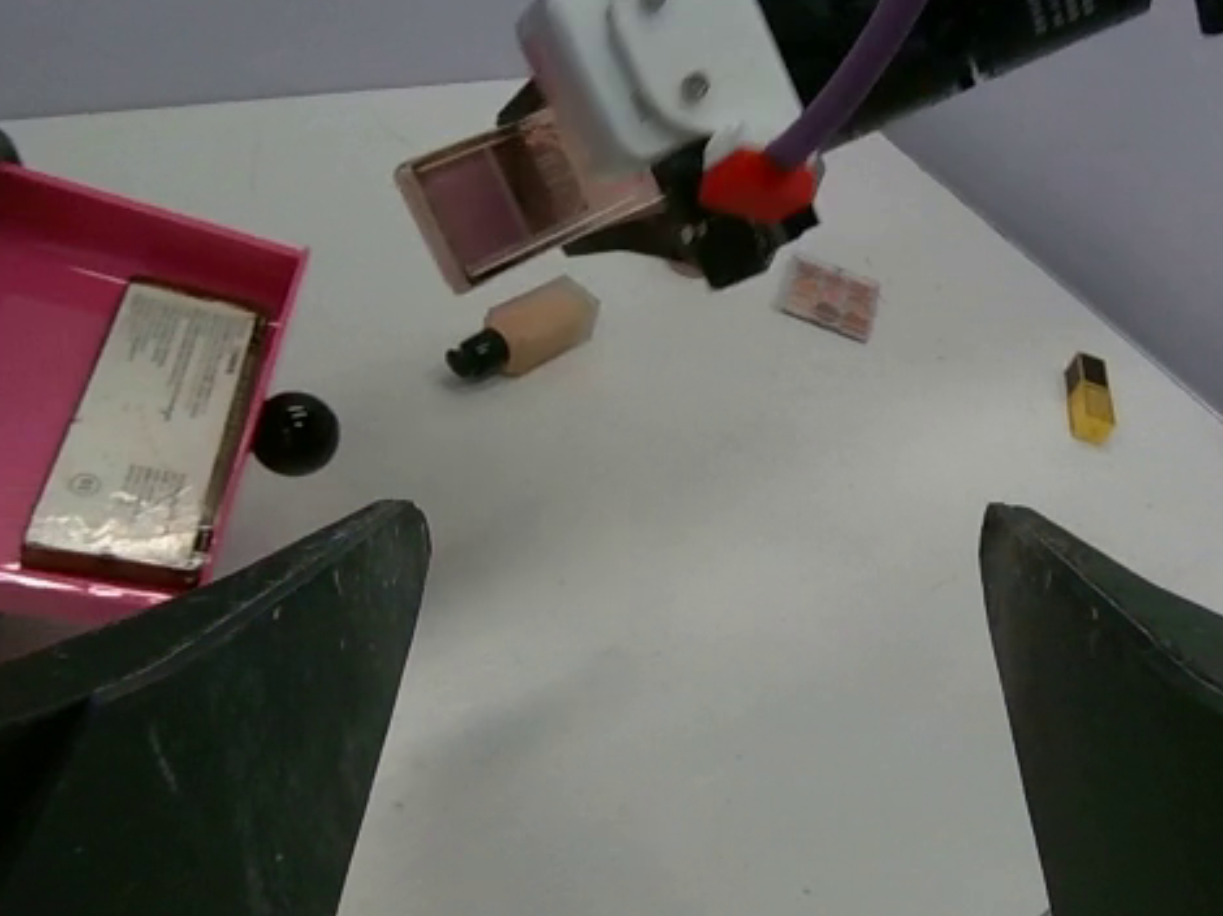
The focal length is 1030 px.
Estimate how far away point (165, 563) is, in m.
0.315
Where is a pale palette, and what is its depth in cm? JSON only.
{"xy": [144, 428], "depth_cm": 34.8}
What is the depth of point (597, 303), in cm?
62.8
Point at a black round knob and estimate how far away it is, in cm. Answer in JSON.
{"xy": [295, 433], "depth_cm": 35.5}
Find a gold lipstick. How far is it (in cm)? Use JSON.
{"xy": [1091, 396], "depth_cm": 73.1}
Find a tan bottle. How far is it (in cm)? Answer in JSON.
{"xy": [526, 331], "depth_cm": 59.0}
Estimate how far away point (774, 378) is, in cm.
67.1
